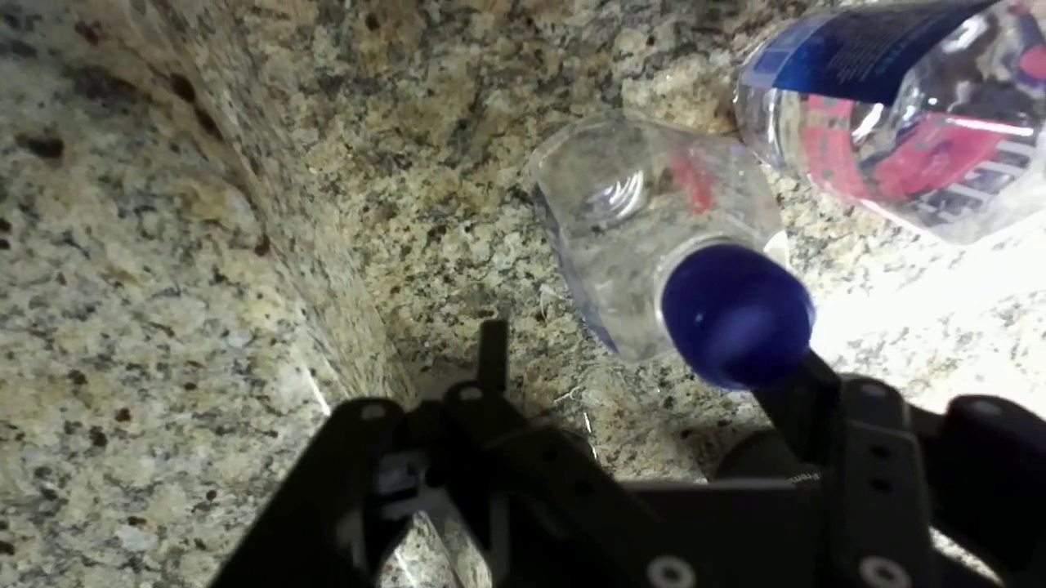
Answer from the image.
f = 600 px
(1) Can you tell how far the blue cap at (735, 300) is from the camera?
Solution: 5.0 inches
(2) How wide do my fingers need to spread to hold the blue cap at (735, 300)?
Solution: 1.3 inches
